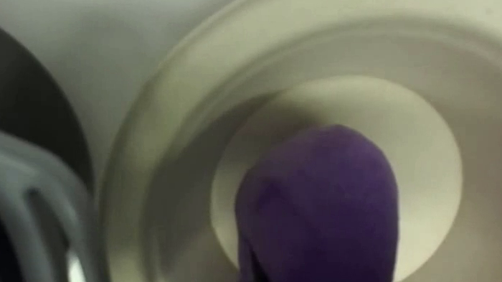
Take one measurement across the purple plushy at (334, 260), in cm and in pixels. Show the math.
True span ≈ 4.4 cm
Edge pixels: (238, 260), (396, 260)
Span in the image = 396 - 238 = 158 px
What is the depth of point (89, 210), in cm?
10.8
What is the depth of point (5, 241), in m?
0.101
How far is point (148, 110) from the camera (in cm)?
15.3
